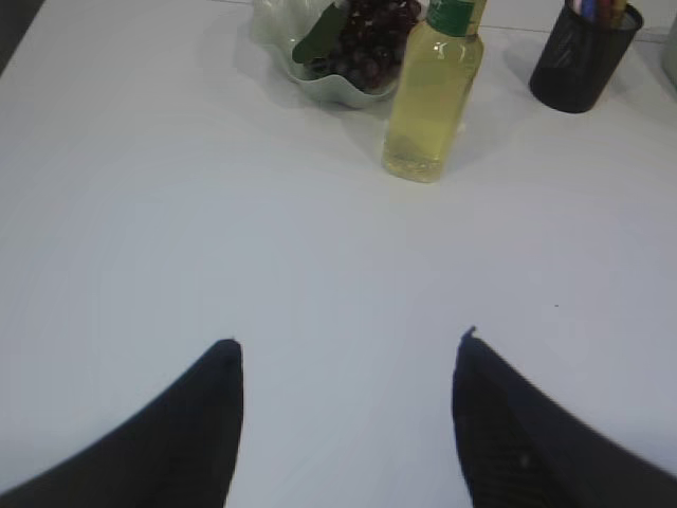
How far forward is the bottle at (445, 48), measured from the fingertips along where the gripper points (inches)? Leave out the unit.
12.5

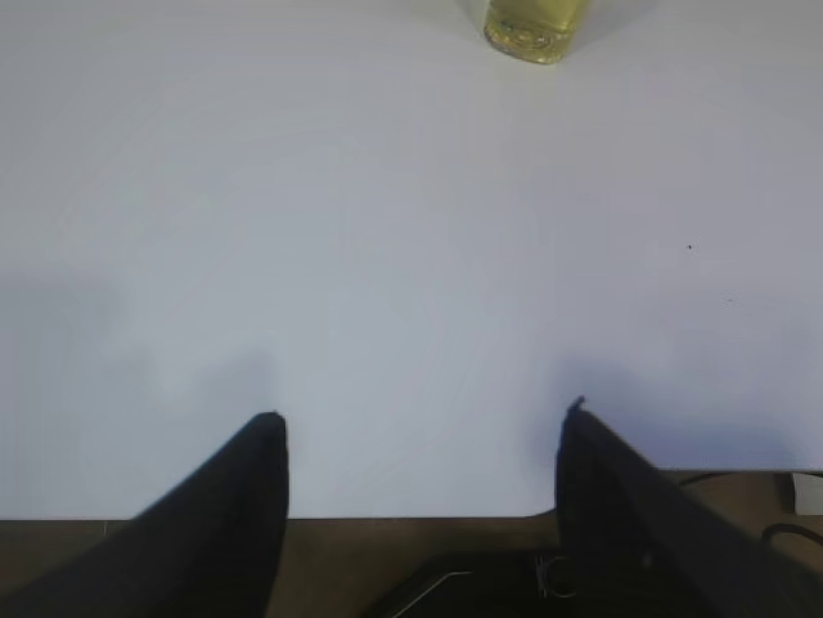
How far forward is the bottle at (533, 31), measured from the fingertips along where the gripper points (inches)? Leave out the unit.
13.8

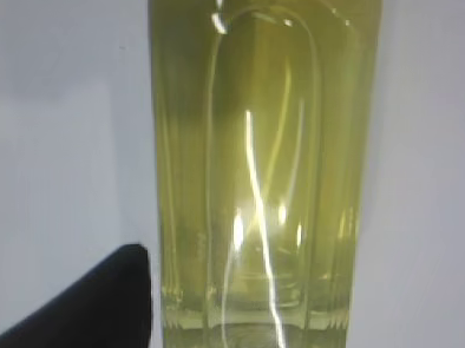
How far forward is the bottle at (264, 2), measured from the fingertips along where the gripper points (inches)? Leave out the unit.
1.5

